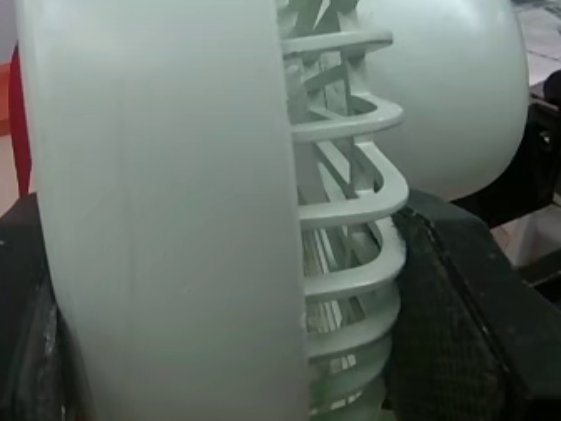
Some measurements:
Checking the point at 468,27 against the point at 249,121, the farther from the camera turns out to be the point at 468,27.
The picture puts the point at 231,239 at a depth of 2.5 in.
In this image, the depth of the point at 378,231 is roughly 3.0 in.
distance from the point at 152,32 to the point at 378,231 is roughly 1.3 in
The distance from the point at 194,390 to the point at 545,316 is 1.4 in.
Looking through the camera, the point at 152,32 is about 2.4 in away.
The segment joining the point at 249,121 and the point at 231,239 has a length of 0.4 in.
